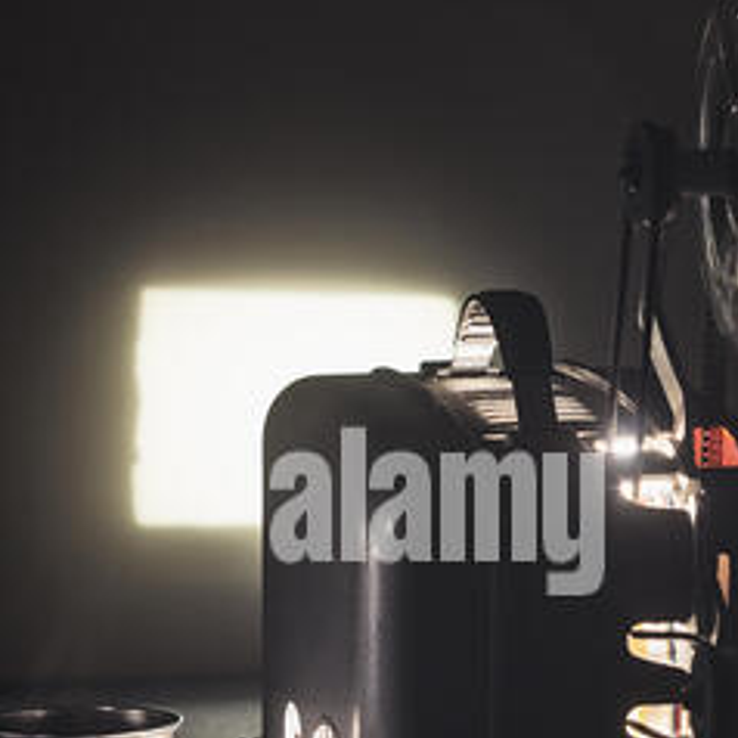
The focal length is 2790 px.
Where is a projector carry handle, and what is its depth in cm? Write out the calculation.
Location: (516, 355)
Edges: (482, 293), (550, 441)
Size in the image = √((550 - 482)² + (441 - 293)²) = 163 px
Real size ≈ 5.9 cm
Depth = focal length × real size / size in the image = 2790 × 5.9 / 163 = 101.0 cm
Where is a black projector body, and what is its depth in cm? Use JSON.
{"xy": [510, 696], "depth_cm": 94.9}
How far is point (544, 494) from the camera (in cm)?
95.0
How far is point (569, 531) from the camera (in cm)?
95.0
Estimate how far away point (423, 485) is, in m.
0.956
